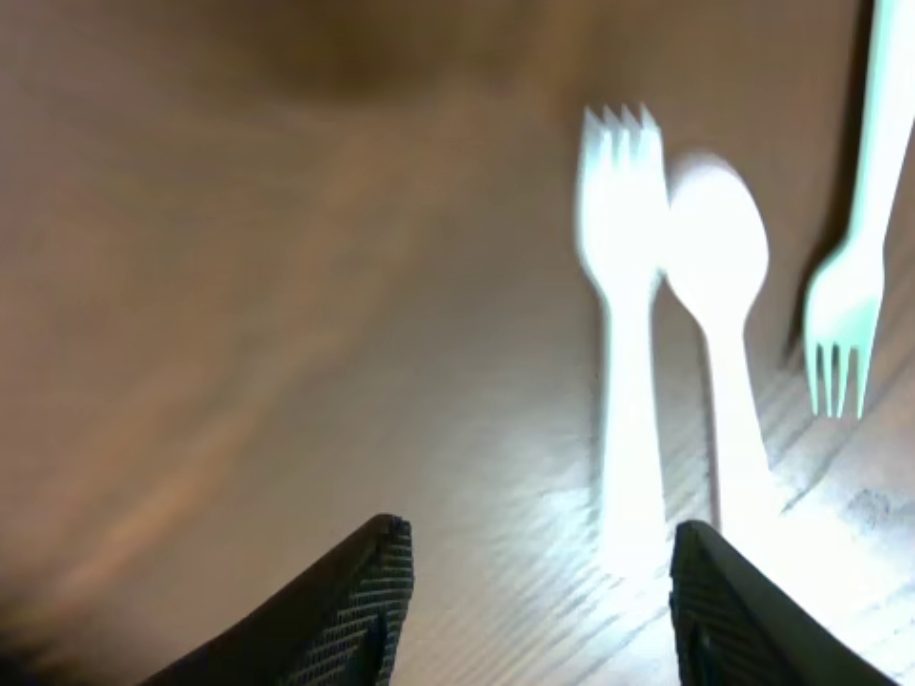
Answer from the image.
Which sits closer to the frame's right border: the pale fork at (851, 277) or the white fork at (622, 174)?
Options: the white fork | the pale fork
the pale fork
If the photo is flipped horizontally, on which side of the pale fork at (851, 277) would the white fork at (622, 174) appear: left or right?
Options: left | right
right
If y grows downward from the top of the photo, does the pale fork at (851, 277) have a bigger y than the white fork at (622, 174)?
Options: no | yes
yes
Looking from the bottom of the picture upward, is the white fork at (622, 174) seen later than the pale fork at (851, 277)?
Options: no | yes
yes
